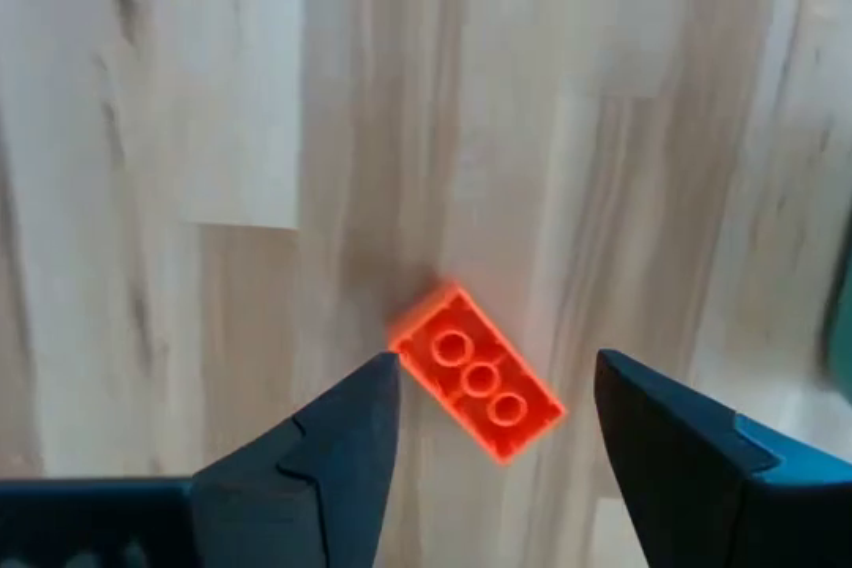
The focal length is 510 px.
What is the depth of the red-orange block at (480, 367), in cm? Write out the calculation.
Real size ≈ 3.1 cm
Opposite edges: (440, 403), (510, 343)
Size in the image = sqrt((510 - 440)^2 + (403 - 343)^2) = 92 px
Distance from the camera = focal length * real size / size in the image = 510 * 3.1 / 92 = 17.2 cm
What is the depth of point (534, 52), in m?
0.18
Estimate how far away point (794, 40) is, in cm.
19.1
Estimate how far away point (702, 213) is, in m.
0.20
